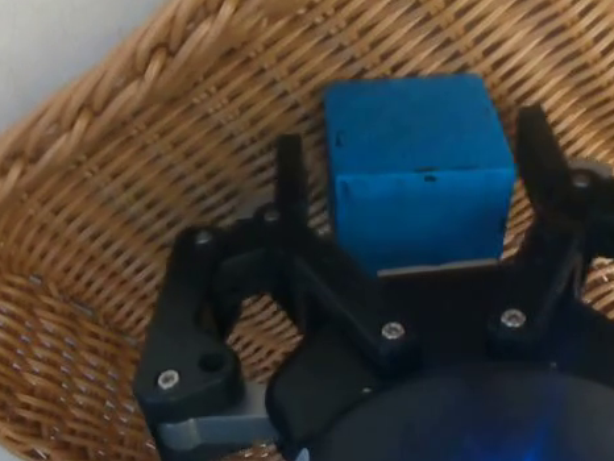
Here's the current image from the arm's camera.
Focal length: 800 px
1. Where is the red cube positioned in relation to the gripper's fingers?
The cube is blue; it is between them.
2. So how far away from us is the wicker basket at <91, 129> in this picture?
213 mm.
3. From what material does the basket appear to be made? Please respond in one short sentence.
The basket appears to be made of woven wicker.
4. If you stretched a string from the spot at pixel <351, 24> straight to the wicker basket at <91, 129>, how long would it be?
86 mm.
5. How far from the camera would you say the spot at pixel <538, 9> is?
249 mm.
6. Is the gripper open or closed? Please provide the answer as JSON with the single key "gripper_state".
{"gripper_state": "open"}
